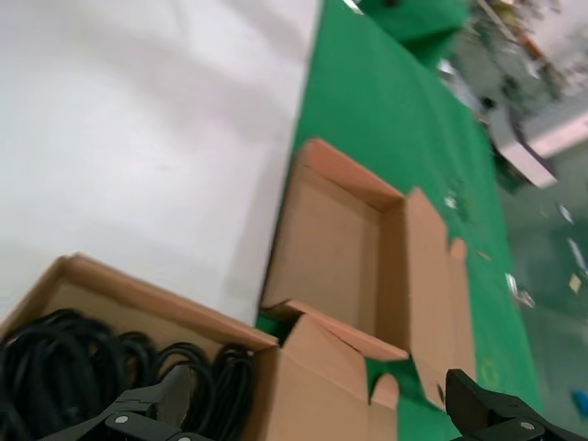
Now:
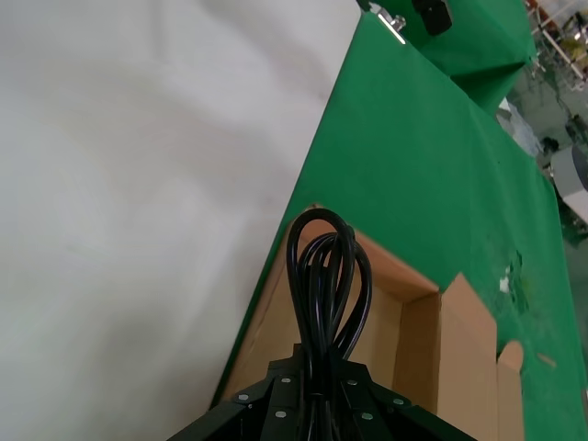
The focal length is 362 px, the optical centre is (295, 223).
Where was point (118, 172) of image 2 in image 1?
[177, 116]
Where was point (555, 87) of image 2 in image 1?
[489, 50]
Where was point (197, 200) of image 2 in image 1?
[231, 137]
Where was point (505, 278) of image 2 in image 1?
[450, 198]
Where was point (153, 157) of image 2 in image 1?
[197, 106]
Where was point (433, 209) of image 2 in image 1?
[394, 146]
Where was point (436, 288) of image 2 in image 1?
[402, 195]
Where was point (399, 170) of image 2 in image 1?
[366, 116]
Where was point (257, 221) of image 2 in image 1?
[273, 152]
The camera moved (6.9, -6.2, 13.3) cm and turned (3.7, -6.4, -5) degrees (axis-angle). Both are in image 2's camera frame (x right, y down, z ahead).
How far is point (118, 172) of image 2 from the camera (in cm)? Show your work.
Same point in image 1: (177, 116)
Lens distortion: small
With the camera's turn undone = (177, 116) rotated by (-3.7, 6.4, 5) degrees = (230, 136)
Parallax in x = 230 - 118 = 112 px
Pixels from centre = 230 - 295 = -65 px
Depth = (focal length * move right - pixels from centre * move ahead) / parallax = (362 * 6.9 - (-65) * 13.3) / 112 = (2497.8 - (-864.5)) / 112 = 3362.3 / 112 = 30.0 cm
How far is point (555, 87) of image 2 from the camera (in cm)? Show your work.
Same point in image 1: (489, 50)
Lens distortion: small
With the camera's turn undone = (489, 50) rotated by (-3.7, 6.4, 5) degrees = (553, 87)
Parallax in x = 553 - 555 = -2 px, too small to triangulate
Estimated depth ≈ 418.8 cm
